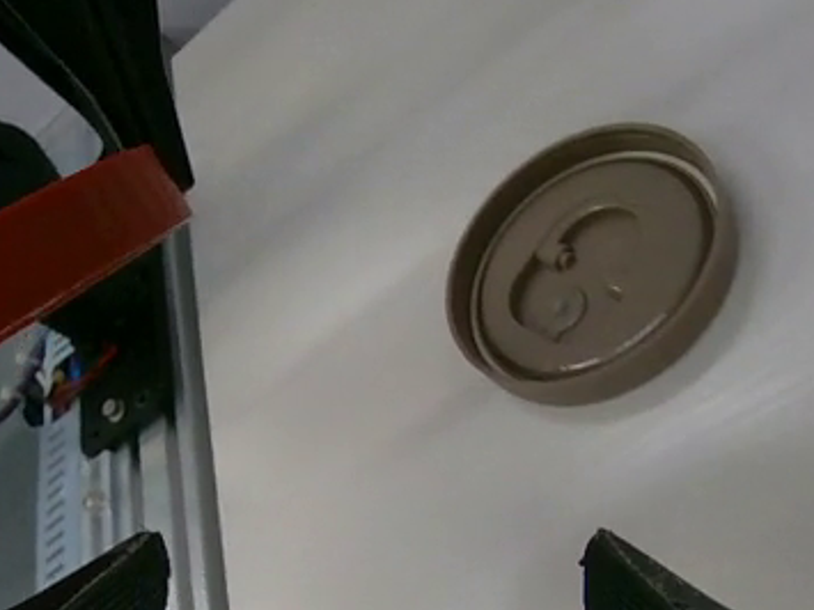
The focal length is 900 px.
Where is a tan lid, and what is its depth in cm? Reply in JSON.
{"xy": [592, 267], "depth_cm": 35.4}
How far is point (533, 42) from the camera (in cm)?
43.7
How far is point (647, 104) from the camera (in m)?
0.375
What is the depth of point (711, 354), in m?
0.311
